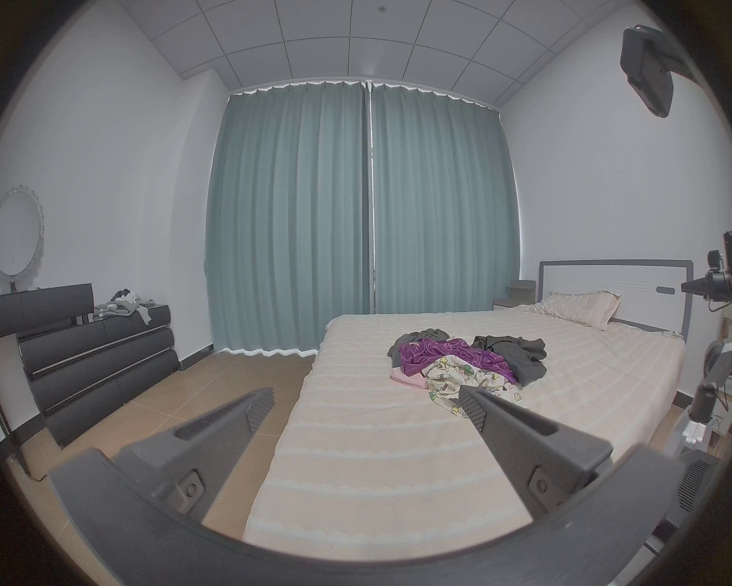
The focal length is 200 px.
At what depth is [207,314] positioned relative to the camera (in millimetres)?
1603

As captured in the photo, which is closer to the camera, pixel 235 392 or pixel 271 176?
pixel 235 392

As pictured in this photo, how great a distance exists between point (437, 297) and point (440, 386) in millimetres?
1450

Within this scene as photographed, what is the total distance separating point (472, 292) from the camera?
1.848 metres

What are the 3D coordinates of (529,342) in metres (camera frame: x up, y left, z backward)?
(-0.175, -0.586, -0.564)

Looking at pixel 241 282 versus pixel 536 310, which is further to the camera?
pixel 241 282

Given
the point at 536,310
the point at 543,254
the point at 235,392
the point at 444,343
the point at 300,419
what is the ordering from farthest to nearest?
1. the point at 543,254
2. the point at 536,310
3. the point at 235,392
4. the point at 444,343
5. the point at 300,419

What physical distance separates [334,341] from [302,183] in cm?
145.3

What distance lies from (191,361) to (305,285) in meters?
1.277

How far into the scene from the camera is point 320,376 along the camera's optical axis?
59.6 centimetres

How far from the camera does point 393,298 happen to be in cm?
176.5

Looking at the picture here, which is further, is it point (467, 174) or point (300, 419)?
point (467, 174)

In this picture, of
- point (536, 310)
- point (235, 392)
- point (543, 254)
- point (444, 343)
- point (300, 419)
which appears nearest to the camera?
point (300, 419)

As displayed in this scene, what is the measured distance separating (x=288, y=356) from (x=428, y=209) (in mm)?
1924

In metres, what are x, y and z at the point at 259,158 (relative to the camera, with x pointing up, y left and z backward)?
(1.286, 1.009, -1.516)

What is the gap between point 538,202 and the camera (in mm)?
1498

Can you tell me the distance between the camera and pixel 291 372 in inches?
57.44

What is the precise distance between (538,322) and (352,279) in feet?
4.811

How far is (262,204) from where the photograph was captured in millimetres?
1580

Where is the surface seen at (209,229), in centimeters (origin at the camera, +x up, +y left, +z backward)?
(60.9, 148.9, -152.7)

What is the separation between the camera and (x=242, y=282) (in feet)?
5.405

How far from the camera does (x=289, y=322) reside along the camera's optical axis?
1.746 meters

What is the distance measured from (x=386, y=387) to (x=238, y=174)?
214.1 cm
